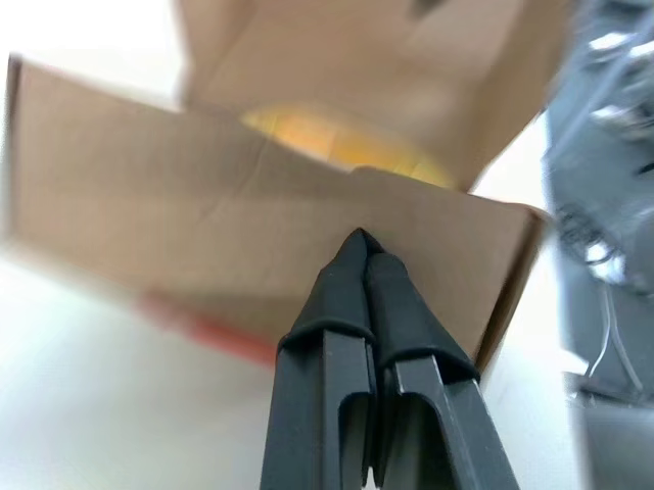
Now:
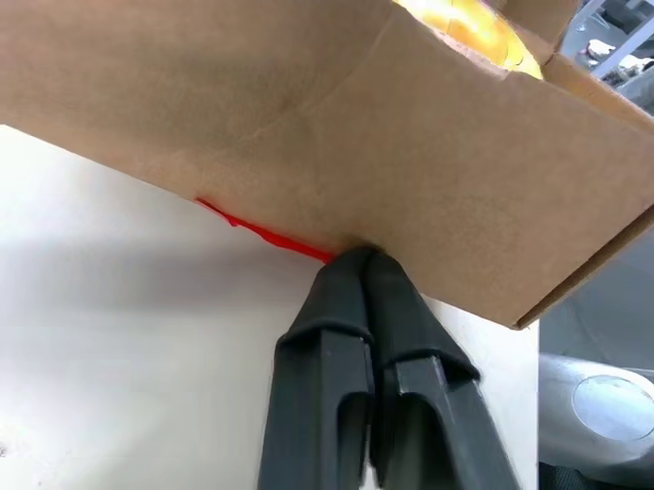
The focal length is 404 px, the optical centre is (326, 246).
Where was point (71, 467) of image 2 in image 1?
out of view
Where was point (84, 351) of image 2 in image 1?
out of view
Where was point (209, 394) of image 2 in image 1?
out of view
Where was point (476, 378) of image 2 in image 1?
on the gripper
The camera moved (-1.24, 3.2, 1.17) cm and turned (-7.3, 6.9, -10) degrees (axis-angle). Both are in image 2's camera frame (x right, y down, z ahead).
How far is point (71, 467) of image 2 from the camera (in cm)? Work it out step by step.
In image 1: out of view, so can't triangulate
Estimated depth ~ 8.3 cm
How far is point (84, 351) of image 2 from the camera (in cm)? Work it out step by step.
In image 1: out of view, so can't triangulate
Estimated depth ~ 9.5 cm
